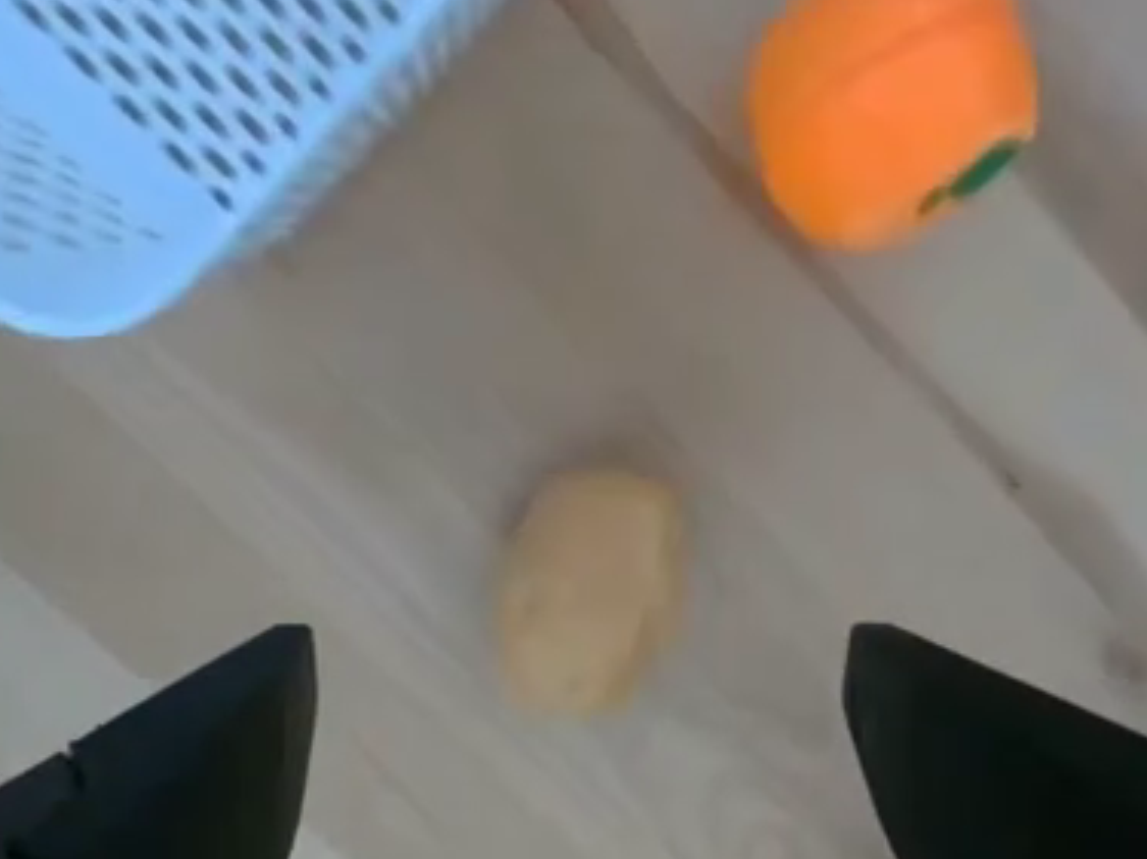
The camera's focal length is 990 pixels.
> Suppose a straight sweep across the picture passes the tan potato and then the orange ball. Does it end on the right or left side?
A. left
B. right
B
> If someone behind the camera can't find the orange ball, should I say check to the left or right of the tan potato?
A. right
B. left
A
